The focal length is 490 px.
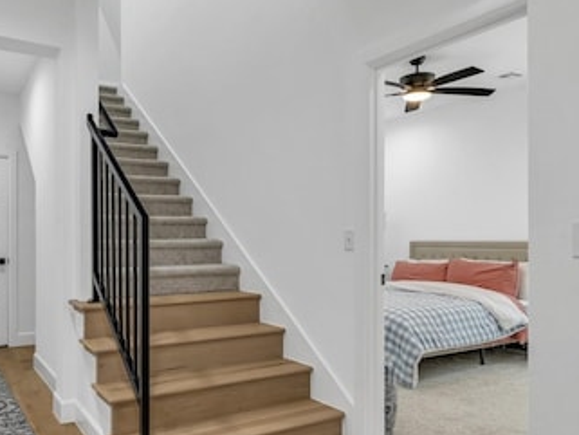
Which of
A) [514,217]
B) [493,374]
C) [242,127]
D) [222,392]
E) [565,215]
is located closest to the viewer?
[565,215]

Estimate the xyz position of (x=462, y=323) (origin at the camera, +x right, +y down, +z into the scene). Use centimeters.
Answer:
(128, 84, 411)

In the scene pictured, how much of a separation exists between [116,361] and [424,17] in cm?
215

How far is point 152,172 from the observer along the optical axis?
412 centimetres

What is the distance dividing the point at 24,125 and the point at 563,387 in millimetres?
4548

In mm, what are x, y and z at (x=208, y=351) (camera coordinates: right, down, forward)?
(-465, 746, 2663)

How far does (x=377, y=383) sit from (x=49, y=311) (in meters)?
2.30

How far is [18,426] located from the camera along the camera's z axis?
8.25 feet

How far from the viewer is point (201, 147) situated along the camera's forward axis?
3826 mm

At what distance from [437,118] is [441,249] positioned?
1.61 metres

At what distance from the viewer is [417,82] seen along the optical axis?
14.6 feet

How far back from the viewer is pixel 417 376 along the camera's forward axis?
3985 mm

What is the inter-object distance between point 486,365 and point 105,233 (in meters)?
3.49

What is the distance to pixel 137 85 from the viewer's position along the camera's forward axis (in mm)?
4822

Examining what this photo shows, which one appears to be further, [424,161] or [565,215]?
[424,161]

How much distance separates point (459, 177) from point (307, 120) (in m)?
3.89

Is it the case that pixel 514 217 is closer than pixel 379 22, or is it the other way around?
pixel 379 22

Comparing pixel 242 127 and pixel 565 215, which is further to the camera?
pixel 242 127

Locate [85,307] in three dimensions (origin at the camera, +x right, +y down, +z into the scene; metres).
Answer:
(-1.12, 0.49, 2.50)

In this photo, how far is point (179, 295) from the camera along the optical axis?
305 centimetres

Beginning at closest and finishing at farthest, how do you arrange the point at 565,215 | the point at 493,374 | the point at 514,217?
the point at 565,215, the point at 493,374, the point at 514,217

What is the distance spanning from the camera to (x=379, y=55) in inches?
97.5

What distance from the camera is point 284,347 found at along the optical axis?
2965 millimetres
